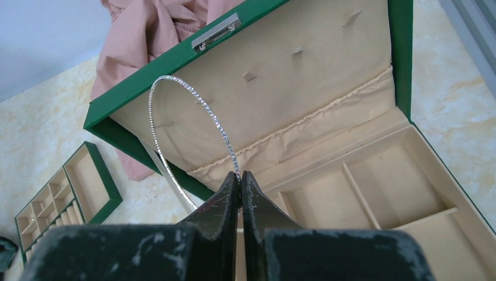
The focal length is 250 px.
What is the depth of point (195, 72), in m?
0.178
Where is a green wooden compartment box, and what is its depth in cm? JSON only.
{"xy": [78, 198], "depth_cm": 45.2}
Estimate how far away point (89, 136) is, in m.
0.527
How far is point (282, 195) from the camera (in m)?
0.302
